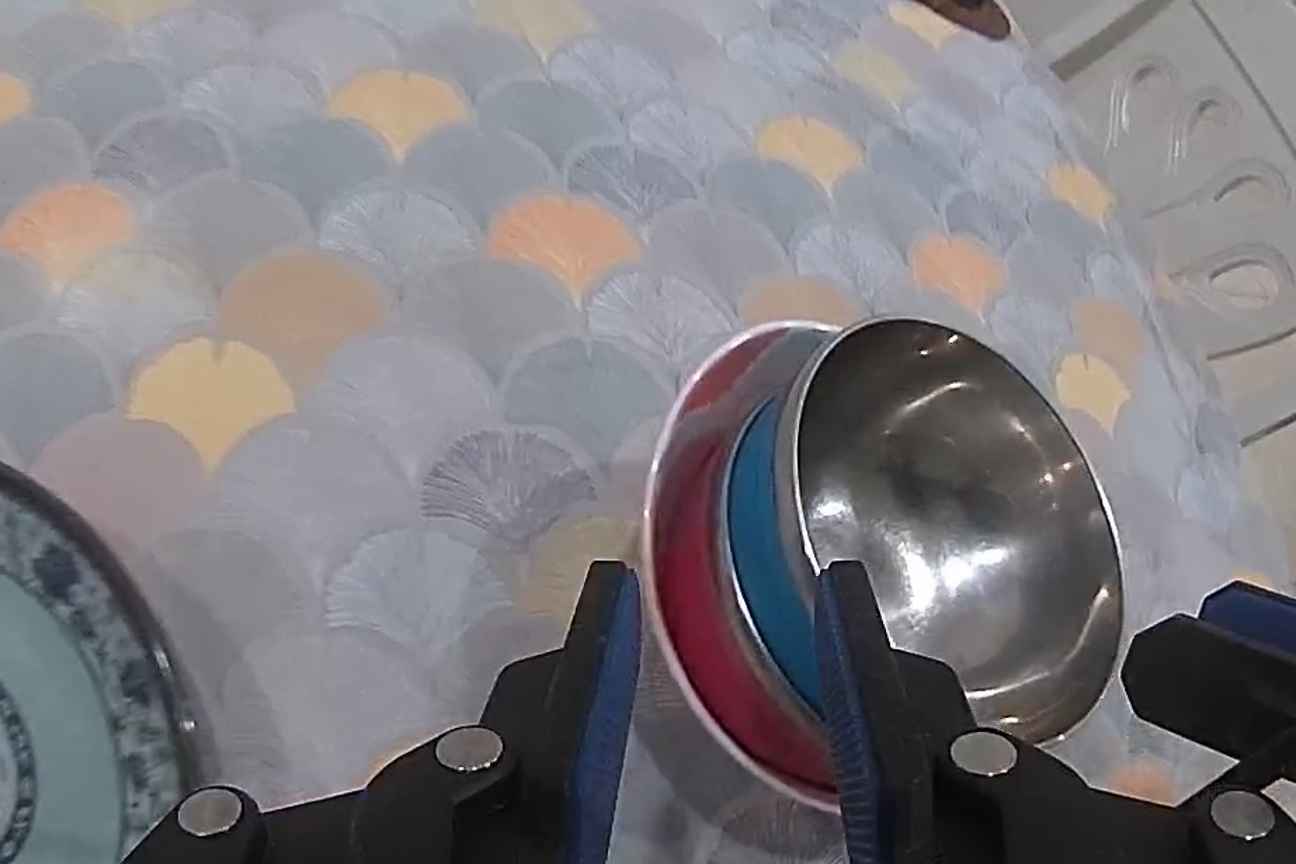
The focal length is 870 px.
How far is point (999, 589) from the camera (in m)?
0.222
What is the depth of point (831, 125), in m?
0.427
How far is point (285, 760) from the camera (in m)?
0.202
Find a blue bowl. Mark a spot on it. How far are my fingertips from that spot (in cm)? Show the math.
Where the fingertips would meet: pixel (719, 591), depth ≈ 13.1 cm
Blue bowl: pixel (749, 516), depth ≈ 18.7 cm
Ahead = object depth - fingertip depth = 18.7 - 13.1 = 5.6 cm
Right of the fingertips ≈ 0.6 cm
Down from the fingertips ≈ -0.2 cm
Distance = √(ahead² + right² + down²) = √(5.6² + 0.6² + (-0.2)²) = 5.6 cm
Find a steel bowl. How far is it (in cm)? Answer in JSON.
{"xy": [928, 465], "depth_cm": 23.1}
